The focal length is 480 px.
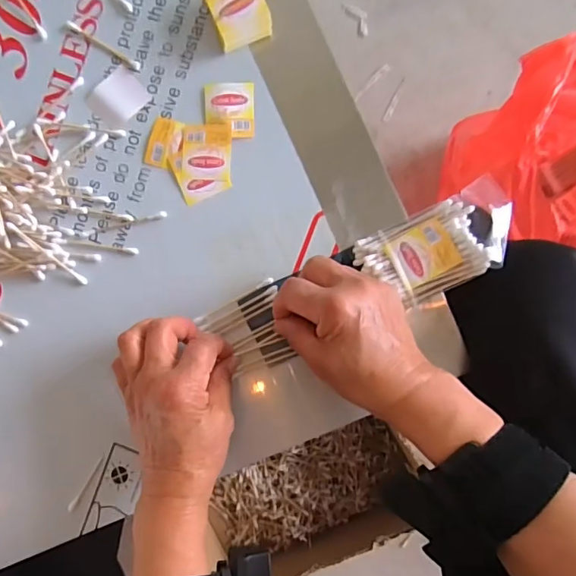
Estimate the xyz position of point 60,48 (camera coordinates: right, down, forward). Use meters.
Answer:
(-0.189, -0.195, 0.415)

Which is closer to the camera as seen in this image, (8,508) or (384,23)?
(8,508)

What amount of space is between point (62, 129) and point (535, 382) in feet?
1.342

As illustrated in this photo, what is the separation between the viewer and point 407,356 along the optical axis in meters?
0.321

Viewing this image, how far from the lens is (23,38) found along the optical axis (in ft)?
1.367

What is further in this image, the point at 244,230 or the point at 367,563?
the point at 367,563

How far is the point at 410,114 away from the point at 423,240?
572 millimetres

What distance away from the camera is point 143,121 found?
0.406 m

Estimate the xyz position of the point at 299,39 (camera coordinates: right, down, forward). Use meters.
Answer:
(0.007, -0.191, 0.408)

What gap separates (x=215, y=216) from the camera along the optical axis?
398mm

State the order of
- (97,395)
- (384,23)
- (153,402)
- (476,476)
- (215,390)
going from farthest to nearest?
(384,23) → (97,395) → (215,390) → (153,402) → (476,476)

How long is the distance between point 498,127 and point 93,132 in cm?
45.7

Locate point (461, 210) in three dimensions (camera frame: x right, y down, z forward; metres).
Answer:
(0.125, -0.054, 0.376)

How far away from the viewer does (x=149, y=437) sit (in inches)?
12.41

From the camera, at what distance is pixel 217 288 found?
39.2 cm

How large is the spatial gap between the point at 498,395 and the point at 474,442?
0.077 m

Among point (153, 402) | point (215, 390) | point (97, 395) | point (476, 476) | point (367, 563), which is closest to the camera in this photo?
point (476, 476)

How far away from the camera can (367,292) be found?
1.059 ft

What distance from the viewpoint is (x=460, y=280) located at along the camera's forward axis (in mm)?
373

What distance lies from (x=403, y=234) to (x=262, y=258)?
0.108 metres

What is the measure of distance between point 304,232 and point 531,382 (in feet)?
0.640

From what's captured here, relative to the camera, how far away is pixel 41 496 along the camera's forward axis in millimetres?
376
